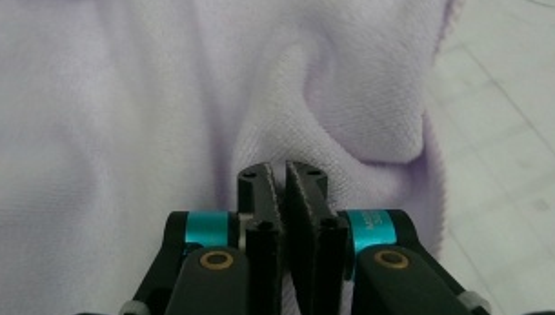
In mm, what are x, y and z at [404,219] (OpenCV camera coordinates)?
(25, 13, 82)

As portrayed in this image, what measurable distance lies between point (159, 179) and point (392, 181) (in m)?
0.063

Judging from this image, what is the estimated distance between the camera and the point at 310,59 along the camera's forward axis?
0.113 m

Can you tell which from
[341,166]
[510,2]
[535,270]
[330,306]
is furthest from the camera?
[510,2]

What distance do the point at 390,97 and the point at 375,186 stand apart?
2.3 centimetres

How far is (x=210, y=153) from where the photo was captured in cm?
11.4

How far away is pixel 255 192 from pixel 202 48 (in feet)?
0.240

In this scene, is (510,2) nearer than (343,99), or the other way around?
(343,99)

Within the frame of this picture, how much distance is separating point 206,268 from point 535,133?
0.130m

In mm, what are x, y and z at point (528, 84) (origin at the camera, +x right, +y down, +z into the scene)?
(91, -26, 155)

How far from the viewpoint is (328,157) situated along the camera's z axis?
0.334 feet

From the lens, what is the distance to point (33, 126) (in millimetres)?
117

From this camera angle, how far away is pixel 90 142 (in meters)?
0.117

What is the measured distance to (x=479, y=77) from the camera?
0.155m

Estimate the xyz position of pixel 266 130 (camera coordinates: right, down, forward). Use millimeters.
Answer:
(-3, -7, 103)

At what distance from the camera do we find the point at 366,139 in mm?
106

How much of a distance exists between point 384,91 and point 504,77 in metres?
0.077

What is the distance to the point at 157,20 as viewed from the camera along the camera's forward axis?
0.449 feet

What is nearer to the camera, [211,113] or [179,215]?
[179,215]

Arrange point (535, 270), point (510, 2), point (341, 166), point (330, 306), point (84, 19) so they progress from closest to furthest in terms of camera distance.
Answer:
point (330, 306), point (341, 166), point (535, 270), point (84, 19), point (510, 2)

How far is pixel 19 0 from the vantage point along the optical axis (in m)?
0.145

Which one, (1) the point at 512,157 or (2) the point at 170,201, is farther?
(1) the point at 512,157

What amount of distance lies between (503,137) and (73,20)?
16.1cm
